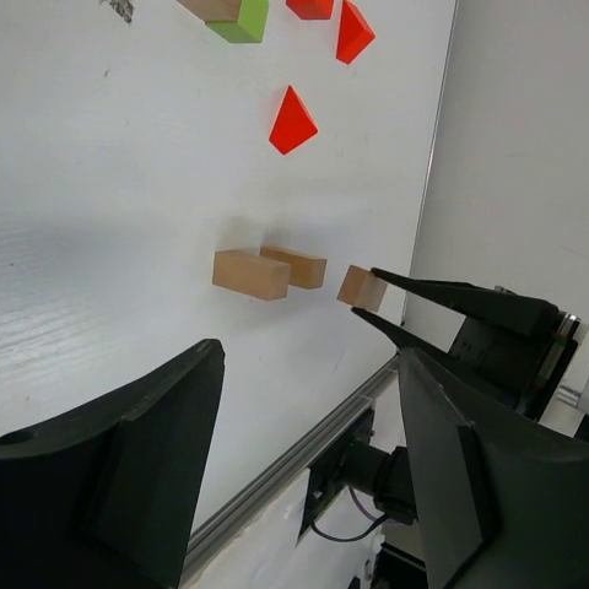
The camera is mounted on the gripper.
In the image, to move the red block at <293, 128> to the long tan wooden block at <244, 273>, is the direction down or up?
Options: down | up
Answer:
down
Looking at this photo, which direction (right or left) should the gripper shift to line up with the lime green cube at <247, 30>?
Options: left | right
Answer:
left
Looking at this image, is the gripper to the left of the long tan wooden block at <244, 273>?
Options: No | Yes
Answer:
No
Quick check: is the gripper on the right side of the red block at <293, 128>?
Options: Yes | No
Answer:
Yes
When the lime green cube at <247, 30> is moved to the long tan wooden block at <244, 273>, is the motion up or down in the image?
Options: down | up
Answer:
down
